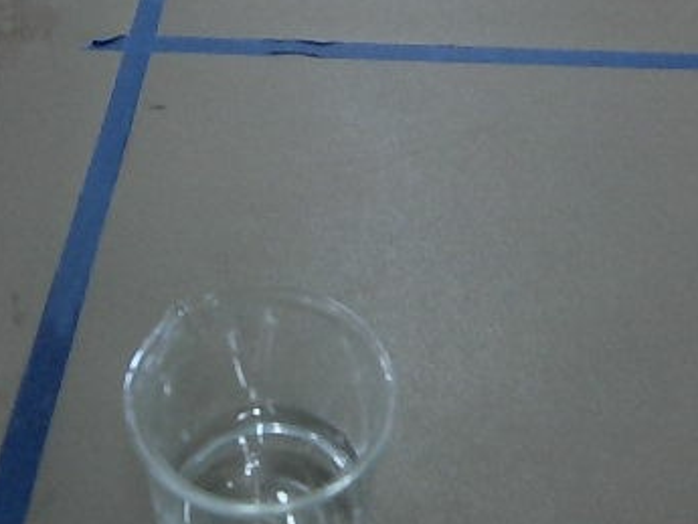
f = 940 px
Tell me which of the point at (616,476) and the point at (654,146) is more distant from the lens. the point at (654,146)
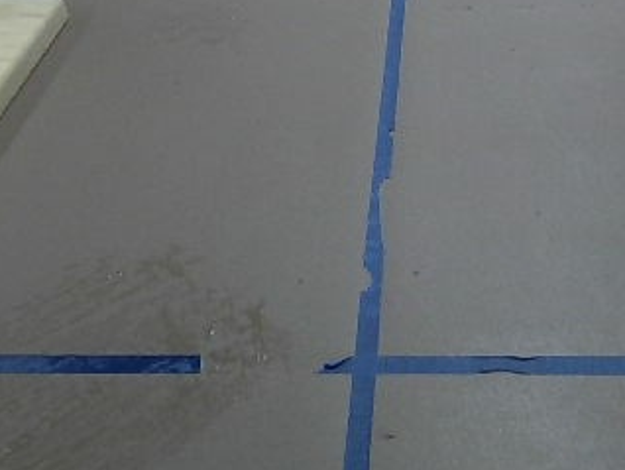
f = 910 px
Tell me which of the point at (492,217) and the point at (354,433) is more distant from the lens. the point at (492,217)
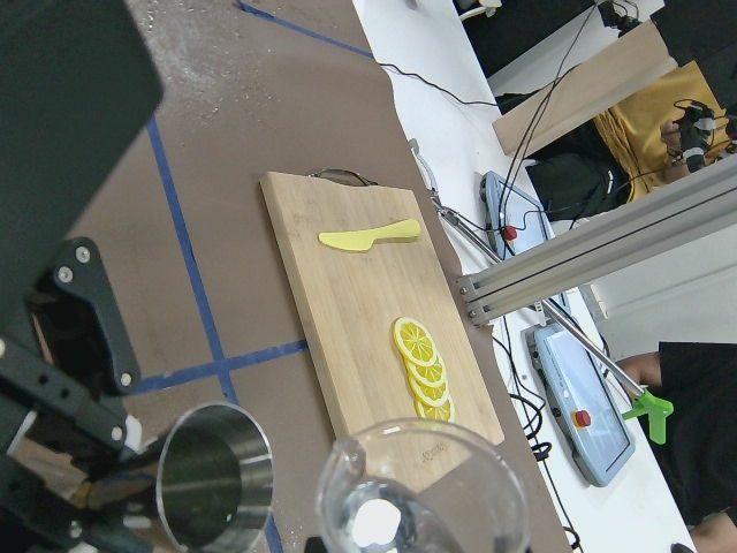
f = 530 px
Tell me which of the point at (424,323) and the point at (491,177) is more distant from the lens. the point at (491,177)
